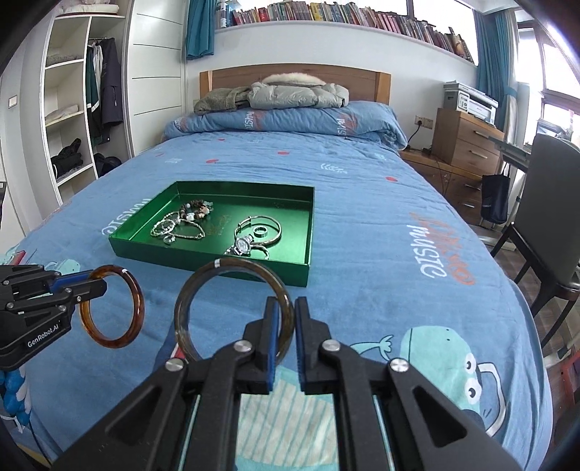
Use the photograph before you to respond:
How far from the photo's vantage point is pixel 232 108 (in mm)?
1175

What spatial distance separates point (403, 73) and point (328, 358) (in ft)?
6.532

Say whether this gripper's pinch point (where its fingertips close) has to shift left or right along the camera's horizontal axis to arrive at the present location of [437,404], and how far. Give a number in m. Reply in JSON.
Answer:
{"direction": "right", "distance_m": 0.044}

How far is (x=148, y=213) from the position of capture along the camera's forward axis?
0.350 metres

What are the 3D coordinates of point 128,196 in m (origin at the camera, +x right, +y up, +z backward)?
(-0.417, 0.125, -0.465)

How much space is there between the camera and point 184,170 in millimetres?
598

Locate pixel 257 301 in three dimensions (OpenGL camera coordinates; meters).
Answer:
(-0.032, -0.062, -0.233)

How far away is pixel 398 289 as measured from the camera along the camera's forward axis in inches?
9.64

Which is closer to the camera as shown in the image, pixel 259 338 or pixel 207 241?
pixel 259 338

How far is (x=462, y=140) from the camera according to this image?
1.065 meters

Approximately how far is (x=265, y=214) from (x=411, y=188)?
17.66 inches

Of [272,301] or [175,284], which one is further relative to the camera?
[175,284]

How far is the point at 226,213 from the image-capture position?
378 mm

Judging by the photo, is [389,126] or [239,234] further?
[389,126]

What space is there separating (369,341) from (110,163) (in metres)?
1.848

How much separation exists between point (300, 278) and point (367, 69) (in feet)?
5.948

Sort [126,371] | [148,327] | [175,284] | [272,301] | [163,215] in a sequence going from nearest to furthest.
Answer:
[272,301] < [126,371] < [148,327] < [175,284] < [163,215]

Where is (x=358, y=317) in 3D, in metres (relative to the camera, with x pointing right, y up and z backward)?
(0.075, -0.077, -0.217)

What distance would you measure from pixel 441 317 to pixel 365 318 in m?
0.100

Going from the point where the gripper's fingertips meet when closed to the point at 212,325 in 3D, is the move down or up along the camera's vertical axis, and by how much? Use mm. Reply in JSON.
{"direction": "down", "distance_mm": 46}

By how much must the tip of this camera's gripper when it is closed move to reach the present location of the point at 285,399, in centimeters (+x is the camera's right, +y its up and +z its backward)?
(-0.3, -9.2, -2.3)

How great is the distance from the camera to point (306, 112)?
1134 mm

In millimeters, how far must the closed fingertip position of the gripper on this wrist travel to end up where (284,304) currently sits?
16

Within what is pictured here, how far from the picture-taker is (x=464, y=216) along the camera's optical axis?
137.4 centimetres

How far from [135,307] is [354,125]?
51.82 inches

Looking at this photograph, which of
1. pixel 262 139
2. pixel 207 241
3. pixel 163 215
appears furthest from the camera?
pixel 262 139

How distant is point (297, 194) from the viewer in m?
0.417
